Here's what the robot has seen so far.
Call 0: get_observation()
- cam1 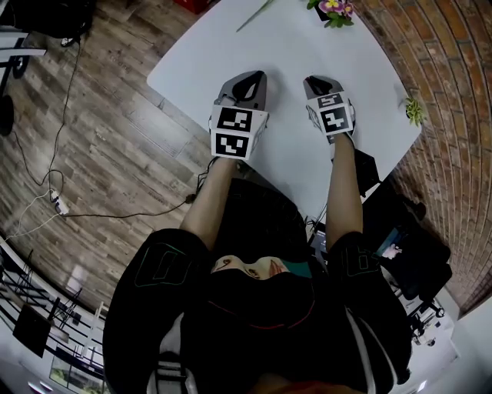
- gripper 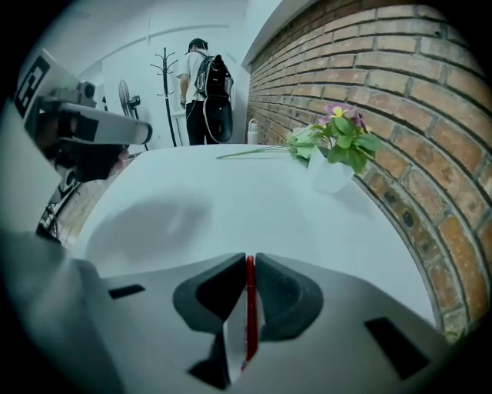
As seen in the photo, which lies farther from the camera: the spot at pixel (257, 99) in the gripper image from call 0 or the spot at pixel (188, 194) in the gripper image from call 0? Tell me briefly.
It would be the spot at pixel (257, 99) in the gripper image from call 0.
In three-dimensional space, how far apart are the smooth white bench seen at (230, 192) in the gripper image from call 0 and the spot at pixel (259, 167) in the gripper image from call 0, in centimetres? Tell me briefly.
Roughly 9.9 centimeters.
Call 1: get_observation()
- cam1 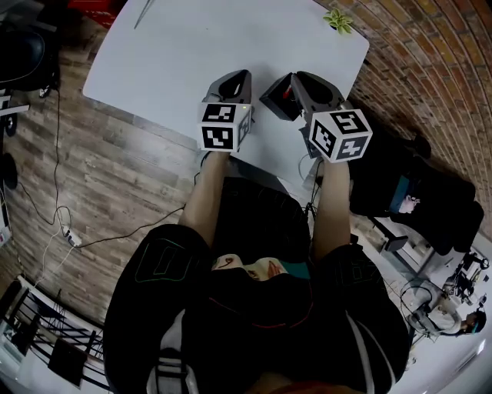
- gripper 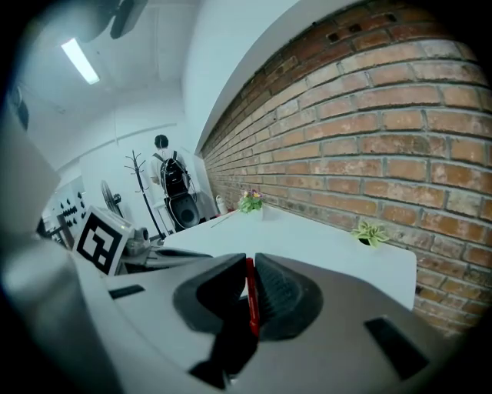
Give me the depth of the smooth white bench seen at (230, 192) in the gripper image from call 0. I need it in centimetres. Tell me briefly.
17.7 centimeters, roughly.
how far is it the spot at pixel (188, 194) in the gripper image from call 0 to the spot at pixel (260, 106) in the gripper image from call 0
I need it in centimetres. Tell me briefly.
Just about 118.2 centimeters.
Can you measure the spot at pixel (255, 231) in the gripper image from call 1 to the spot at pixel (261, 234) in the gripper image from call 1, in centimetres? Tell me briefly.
About 3.6 centimeters.
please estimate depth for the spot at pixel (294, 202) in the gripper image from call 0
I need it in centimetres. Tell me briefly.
I'd say 17.4 centimeters.
